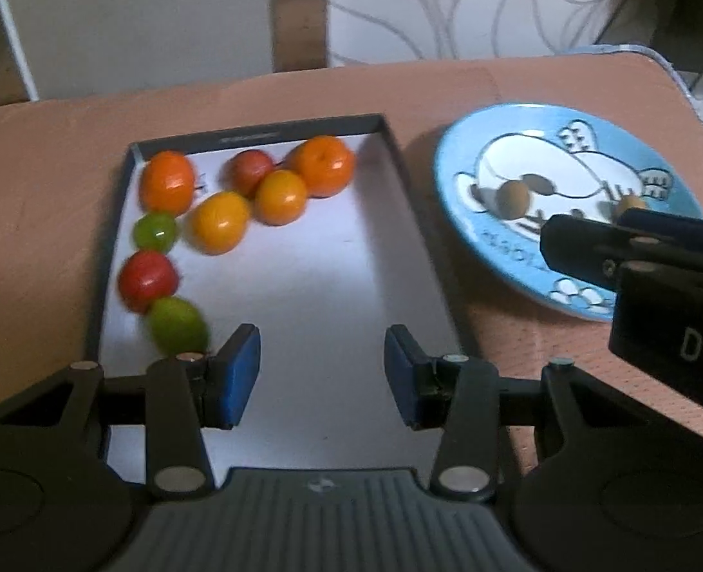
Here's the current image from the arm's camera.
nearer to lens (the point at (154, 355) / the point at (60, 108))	point at (154, 355)
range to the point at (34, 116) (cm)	38
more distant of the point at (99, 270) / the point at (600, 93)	point at (600, 93)
